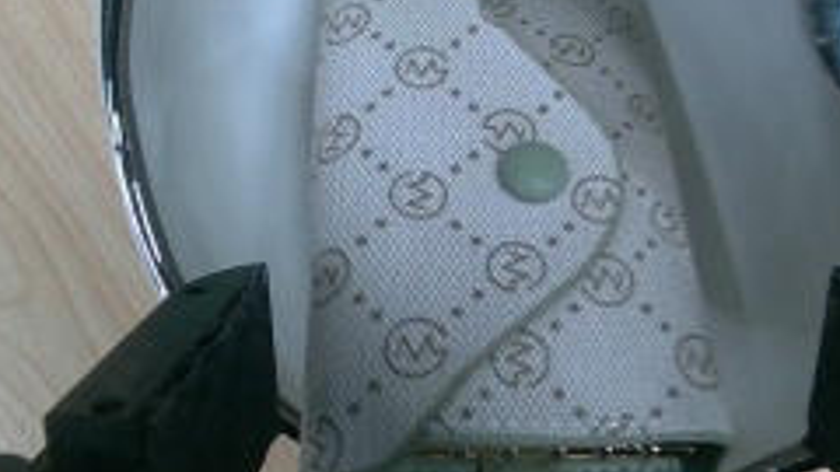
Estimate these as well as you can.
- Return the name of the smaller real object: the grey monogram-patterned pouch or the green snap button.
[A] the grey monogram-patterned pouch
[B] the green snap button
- B
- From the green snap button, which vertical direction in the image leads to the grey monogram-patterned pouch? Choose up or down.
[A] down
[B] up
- A
